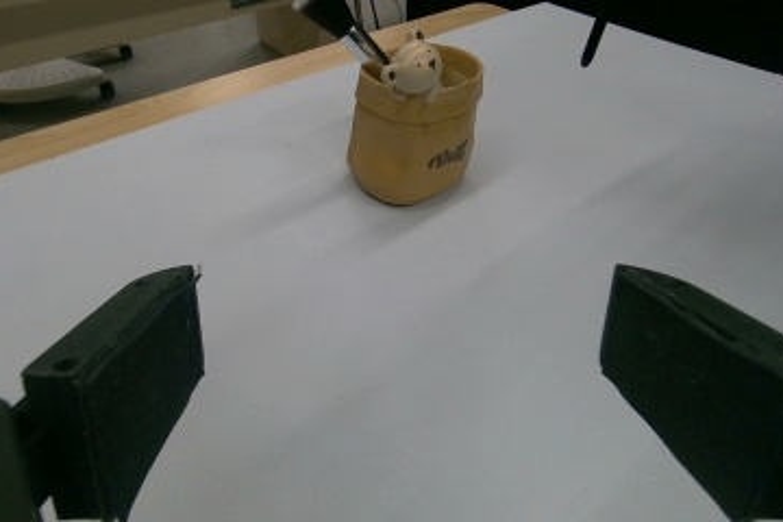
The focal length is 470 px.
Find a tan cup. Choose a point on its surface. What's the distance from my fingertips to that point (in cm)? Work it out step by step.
Where the fingertips would meet: at (393, 291), depth ≈ 11.4 cm
Tan cup: at (412, 140), depth ≈ 27.8 cm
Ahead = object depth - fingertip depth = 27.8 - 11.4 = 16.4 cm
Right of the fingertips ≈ 2.5 cm
Down from the fingertips ≈ -7.8 cm
Straight-line distance = √(ahead² + right² + down²) = √(16.4² + 2.5² + (-7.8)²) = 18.3 cm
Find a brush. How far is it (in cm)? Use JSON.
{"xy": [344, 25], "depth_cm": 26.4}
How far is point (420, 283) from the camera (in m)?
0.265
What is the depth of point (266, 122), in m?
0.393
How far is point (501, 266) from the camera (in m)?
0.275
